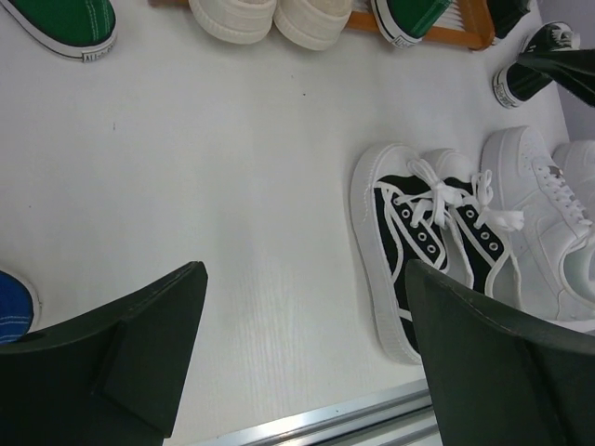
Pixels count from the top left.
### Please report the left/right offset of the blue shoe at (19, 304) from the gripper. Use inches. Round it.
7 inches left

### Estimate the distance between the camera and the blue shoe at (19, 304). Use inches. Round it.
9 inches

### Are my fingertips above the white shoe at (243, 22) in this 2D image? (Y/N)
N

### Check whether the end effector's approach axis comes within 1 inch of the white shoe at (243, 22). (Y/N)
N

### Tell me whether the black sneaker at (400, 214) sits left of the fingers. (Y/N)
N

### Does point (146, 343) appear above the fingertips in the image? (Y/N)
N

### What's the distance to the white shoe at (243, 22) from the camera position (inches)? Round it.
13 inches

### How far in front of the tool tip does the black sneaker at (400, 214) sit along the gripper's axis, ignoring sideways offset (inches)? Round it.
7 inches

